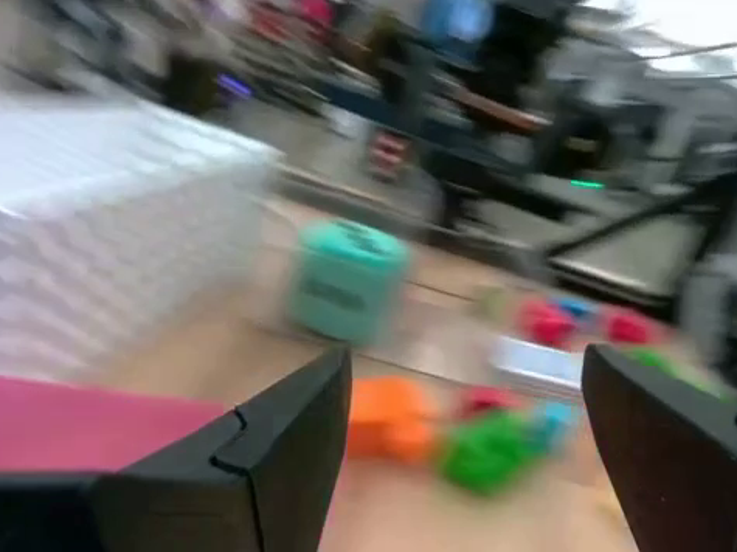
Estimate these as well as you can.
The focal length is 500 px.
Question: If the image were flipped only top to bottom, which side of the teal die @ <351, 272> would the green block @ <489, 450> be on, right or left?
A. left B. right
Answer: B. right

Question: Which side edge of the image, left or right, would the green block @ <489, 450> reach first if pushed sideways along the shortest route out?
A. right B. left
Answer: A. right

